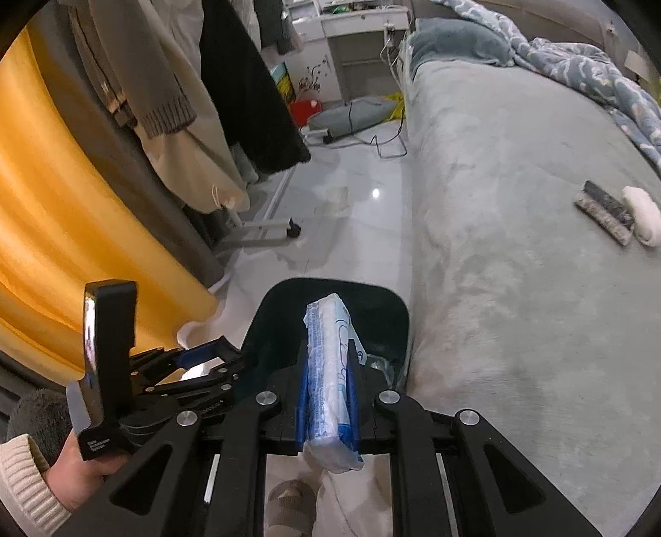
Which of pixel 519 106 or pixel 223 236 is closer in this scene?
pixel 519 106

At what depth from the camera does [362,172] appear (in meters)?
0.996

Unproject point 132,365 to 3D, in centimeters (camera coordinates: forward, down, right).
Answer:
(16.6, 8.1, -17.0)

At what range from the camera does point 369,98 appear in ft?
4.214

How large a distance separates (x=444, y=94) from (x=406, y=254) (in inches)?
17.45

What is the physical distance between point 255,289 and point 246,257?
144 mm

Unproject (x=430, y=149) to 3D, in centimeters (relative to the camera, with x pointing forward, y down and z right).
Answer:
(38.4, -20.0, 16.6)

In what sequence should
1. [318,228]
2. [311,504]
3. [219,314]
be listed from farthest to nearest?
[318,228] → [219,314] → [311,504]

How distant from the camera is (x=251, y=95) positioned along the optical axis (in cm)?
45.5

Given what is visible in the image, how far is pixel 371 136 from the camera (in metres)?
1.165

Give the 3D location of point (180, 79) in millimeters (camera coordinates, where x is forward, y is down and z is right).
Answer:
(302, -323, -251)

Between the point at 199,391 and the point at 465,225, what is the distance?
25.9 centimetres

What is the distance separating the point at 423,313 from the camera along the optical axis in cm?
25.7

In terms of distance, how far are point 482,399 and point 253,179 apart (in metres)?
0.888

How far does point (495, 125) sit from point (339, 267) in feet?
1.808

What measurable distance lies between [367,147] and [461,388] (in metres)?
1.166

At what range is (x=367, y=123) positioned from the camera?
1.207 meters

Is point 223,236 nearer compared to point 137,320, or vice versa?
point 137,320

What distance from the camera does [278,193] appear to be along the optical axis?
39.12 inches

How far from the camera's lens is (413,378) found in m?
0.229

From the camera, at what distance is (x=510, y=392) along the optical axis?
0.117 metres

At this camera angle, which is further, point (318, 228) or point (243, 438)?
point (318, 228)

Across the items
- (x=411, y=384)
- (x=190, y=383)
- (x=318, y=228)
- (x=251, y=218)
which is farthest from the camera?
(x=251, y=218)
